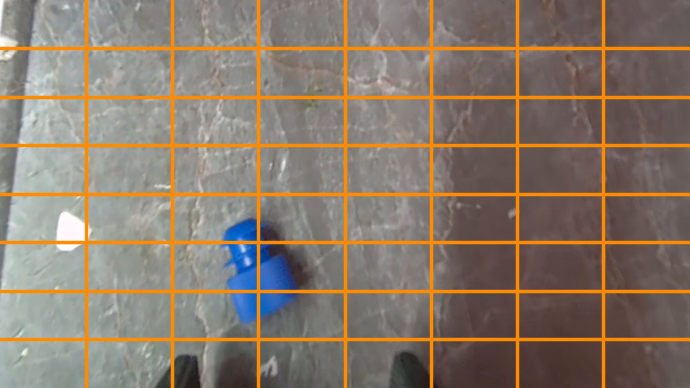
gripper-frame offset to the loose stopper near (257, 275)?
It needs 8 millimeters left, 14 millimeters up and 17 millimeters forward.
